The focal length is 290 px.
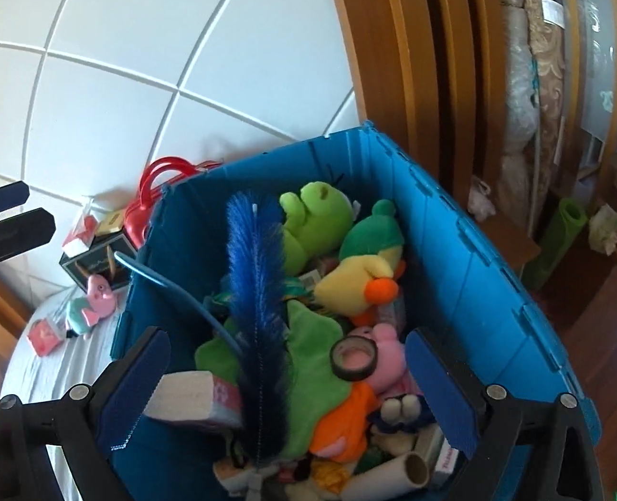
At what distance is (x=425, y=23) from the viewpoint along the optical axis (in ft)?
1.640

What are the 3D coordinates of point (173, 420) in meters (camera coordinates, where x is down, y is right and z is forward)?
(0.165, -0.127, 0.228)

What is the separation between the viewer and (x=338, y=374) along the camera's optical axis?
0.311 meters

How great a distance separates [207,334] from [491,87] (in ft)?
3.146

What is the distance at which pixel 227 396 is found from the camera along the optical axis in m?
0.259

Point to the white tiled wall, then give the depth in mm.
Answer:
[102,61], 485 mm

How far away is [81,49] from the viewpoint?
438 mm

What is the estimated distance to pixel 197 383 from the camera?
0.813 ft

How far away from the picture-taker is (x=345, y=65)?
0.682m

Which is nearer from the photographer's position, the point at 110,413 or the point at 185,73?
the point at 110,413

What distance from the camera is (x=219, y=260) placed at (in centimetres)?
60.0

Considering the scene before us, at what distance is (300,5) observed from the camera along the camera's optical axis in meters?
0.546

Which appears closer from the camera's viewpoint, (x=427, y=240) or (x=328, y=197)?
(x=427, y=240)

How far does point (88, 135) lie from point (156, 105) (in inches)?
8.67

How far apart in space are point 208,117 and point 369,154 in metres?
0.447

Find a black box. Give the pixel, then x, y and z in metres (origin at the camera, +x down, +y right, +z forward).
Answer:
(95, 264), at (0.044, -0.624, 0.704)

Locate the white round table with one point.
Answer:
(40,371)

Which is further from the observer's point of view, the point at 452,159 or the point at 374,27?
the point at 452,159

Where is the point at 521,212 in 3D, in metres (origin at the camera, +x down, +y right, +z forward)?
(-0.144, 0.848, 0.940)

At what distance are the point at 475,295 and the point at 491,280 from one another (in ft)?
0.117

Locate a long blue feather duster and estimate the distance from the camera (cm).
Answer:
(257, 300), 29.9 cm

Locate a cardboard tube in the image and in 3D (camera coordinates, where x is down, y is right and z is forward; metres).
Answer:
[389, 477], at (0.235, 0.089, 0.231)

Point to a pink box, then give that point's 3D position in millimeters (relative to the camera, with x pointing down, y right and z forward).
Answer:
[44, 336], at (278, -814, 609)
